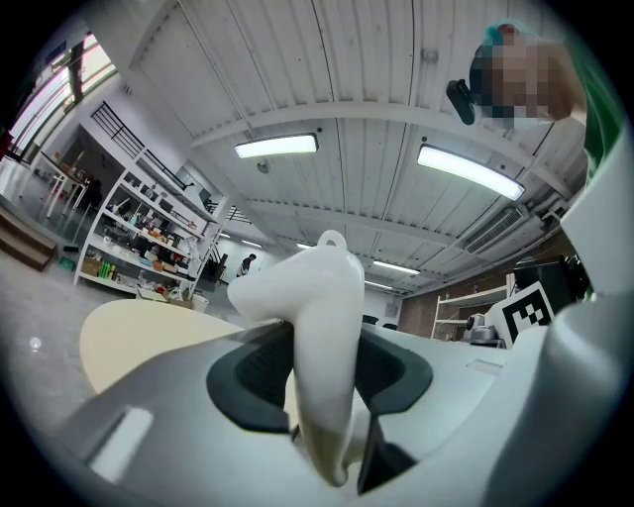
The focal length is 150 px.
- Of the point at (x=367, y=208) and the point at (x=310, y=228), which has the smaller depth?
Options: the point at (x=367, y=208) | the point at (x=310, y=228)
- the point at (x=367, y=208)
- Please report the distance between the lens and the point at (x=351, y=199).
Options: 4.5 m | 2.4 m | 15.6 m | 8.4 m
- 2.4 m
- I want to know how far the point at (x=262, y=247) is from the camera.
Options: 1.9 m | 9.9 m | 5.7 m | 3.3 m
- 5.7 m
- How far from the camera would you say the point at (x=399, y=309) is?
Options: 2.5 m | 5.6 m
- 5.6 m
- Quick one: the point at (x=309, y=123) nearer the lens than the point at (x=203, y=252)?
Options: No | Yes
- Yes
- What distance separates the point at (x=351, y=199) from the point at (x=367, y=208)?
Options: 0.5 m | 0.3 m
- 0.3 m
